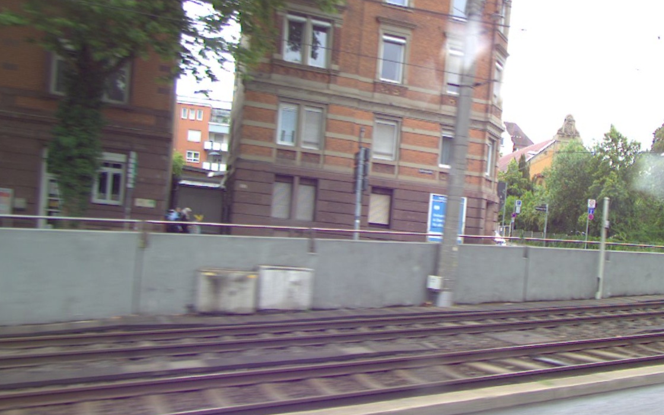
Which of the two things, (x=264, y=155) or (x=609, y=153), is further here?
(x=609, y=153)

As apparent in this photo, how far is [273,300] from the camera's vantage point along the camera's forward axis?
12.2 metres

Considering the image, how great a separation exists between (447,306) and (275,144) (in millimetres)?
14106

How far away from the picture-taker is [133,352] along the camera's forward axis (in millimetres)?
8212

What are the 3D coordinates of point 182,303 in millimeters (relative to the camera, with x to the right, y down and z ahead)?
(-2921, 1822, 11719)

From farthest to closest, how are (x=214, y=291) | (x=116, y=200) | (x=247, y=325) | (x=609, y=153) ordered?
(x=609, y=153) > (x=116, y=200) > (x=214, y=291) > (x=247, y=325)

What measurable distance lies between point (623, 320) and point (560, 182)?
1726 inches

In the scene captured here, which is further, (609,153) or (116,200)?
(609,153)

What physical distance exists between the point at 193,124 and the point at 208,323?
243 feet

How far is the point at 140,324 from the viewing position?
10390mm

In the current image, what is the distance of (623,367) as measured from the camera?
6624mm

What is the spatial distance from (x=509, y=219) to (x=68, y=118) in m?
53.4

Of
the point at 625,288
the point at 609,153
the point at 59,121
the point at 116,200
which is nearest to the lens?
the point at 625,288

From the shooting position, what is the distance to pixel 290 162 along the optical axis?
82.9 ft

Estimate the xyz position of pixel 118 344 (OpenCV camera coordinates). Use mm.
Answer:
(-3292, 2054, 9300)

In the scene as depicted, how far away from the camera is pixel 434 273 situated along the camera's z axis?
45.1ft

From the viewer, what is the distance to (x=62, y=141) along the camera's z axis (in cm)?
1810

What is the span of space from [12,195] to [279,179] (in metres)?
9.85

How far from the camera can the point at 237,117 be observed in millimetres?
26180

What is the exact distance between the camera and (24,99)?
2301 cm

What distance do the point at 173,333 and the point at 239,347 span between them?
5.65 feet

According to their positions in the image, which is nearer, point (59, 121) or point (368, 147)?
point (59, 121)

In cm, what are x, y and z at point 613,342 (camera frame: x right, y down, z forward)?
(500, 229, 984)
